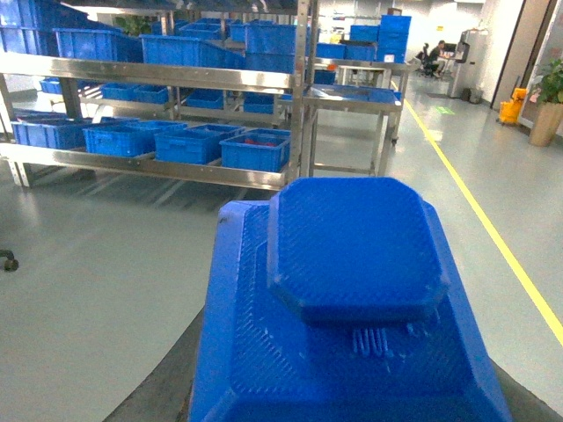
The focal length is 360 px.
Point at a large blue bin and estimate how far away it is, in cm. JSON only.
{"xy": [327, 290], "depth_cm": 5.9}
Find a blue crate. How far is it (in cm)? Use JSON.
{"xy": [89, 44], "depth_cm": 191.9}
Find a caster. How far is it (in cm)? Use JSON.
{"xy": [10, 265], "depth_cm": 171.6}
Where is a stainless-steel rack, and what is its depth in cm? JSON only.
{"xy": [297, 163], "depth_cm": 215.4}
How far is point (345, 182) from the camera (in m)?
0.069
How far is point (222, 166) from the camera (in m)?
2.095
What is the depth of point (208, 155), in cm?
222.2
